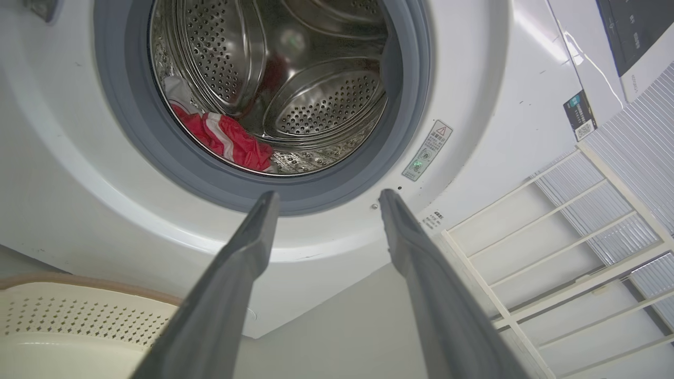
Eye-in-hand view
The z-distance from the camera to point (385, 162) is 32.7 cm.
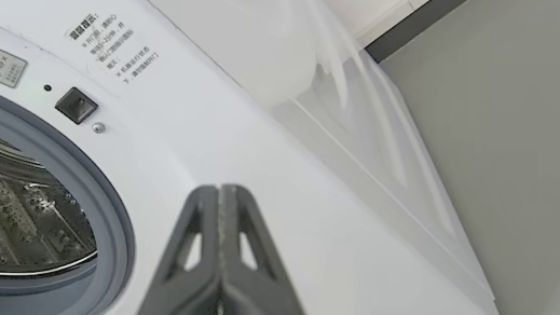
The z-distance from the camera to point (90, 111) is 35.6 cm.
